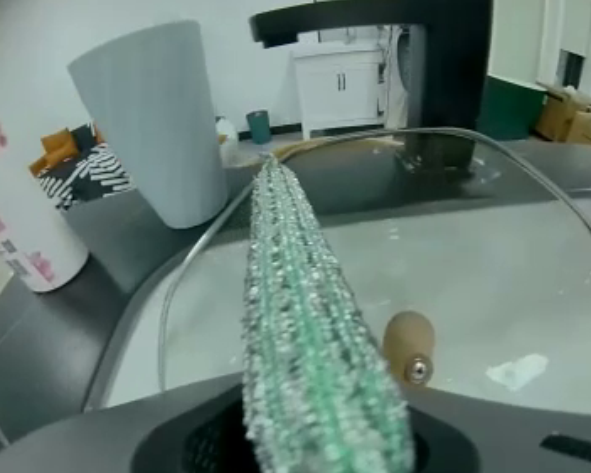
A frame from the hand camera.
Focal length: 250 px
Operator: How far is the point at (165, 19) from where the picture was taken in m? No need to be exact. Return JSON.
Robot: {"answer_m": 1.6}
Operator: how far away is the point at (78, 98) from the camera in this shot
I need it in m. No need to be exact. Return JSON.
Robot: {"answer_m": 2.1}
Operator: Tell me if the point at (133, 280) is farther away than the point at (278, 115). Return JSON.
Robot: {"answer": false}
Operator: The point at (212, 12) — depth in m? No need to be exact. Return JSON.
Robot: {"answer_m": 1.8}
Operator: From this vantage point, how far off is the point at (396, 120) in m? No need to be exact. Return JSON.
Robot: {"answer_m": 1.8}
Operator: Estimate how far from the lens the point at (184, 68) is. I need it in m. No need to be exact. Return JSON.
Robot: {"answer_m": 0.1}
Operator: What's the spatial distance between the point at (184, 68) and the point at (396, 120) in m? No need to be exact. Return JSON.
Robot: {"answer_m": 2.1}
